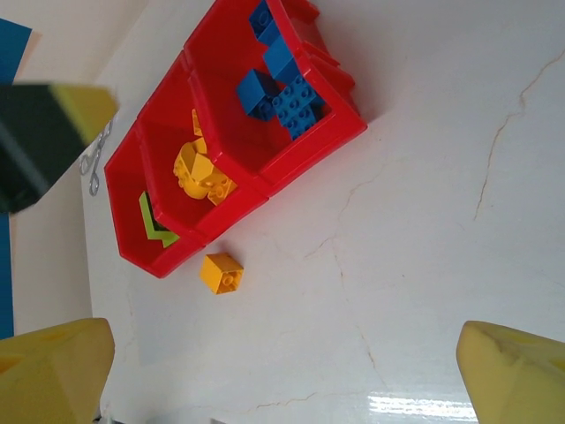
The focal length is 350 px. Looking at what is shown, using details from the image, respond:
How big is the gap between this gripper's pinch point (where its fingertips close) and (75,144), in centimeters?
16.3

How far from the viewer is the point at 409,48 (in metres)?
0.277

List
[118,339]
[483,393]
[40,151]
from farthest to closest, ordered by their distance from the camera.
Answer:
[118,339]
[40,151]
[483,393]

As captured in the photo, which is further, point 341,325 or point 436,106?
point 341,325

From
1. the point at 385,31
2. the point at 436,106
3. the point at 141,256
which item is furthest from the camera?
the point at 141,256

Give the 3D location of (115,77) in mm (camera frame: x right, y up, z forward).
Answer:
(-329, 268, 684)

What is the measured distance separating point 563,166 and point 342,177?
0.159 meters

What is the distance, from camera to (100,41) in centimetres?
67.9

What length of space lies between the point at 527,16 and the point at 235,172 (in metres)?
0.245

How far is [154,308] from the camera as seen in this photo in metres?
0.559

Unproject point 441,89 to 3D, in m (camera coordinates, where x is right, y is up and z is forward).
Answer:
(0.121, 0.092, 0.260)

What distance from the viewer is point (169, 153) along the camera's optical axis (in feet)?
1.417

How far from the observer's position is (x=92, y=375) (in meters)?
0.086

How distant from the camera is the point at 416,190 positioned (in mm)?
272

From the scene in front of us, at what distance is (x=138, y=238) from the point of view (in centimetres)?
47.2

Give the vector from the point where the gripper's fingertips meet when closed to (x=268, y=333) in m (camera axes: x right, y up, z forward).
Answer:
(-0.015, -0.100, 0.287)

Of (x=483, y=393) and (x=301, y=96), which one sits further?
(x=301, y=96)

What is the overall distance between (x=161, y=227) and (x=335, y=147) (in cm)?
25.6

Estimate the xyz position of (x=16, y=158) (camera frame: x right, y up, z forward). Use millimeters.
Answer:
(-136, 27, 176)

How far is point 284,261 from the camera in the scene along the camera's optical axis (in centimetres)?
36.7

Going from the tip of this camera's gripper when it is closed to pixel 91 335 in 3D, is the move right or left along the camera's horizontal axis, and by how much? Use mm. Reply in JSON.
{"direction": "left", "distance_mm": 48}

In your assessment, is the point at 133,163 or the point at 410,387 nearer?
the point at 410,387

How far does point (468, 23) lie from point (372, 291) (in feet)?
0.712

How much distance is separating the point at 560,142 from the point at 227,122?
0.261 metres

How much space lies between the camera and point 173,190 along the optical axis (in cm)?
41.2

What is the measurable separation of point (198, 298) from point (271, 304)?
141mm

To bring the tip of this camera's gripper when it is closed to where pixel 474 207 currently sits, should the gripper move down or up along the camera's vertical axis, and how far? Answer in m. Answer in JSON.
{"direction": "up", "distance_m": 0.037}
